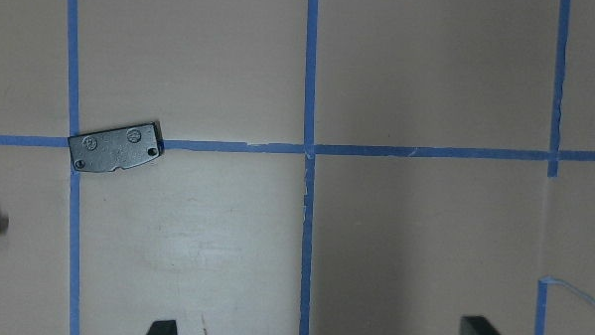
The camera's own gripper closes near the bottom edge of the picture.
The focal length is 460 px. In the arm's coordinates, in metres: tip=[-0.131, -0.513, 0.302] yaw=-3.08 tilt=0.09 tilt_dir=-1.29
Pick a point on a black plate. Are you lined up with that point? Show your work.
Black plate: at (116, 151)
Spot straight below the gripper: (300, 211)
Offset right in the picture: about -0.182 m
Offset up in the picture: about 0.064 m
Picture right, in the arm's axes = (cos(yaw), sin(yaw)) = (cos(-3.08), sin(-3.08)) = (-0.998, -0.062)
Picture up, in the arm's axes = (-sin(yaw), cos(yaw)) = (0.062, -0.998)
Move = offset right * picture right + offset up * picture up = -0.182 * (-0.998, -0.062) + 0.064 * (0.062, -0.998) = (0.186, -0.053) m
New position = tip + move = (-0.131, -0.513) + (0.186, -0.053) = (0.055, -0.566) m
Distance to move = sqrt(0.186^2 + (-0.053)^2) = 0.193 m
Lined up (within 0.02 m)? 0.193 >= 0.02, so no
